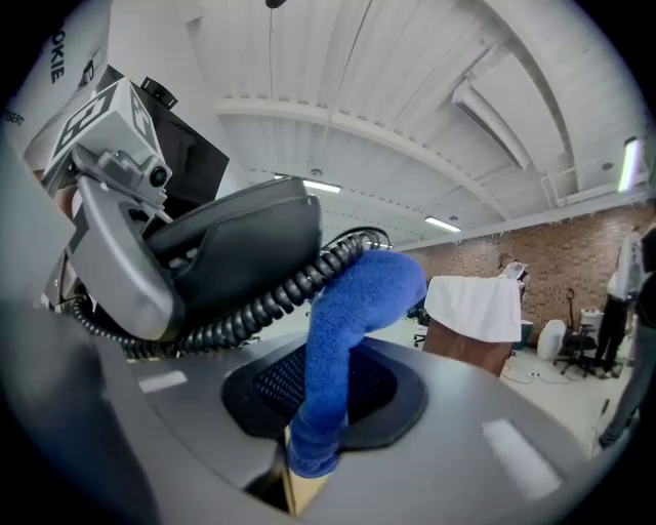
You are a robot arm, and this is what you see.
nearest pick (the cloth located at column 349, row 329, the point at column 410, row 336) = the cloth located at column 349, row 329
the point at column 445, row 270 vs the point at column 326, row 185 nearer camera = the point at column 326, row 185
the point at column 287, row 137 camera range = 1.87 m
the point at column 435, row 147 camera range = 1.54 m
depth of the point at column 352, row 139 = 1.79 m
the point at column 417, row 177 observed depth = 2.22 m
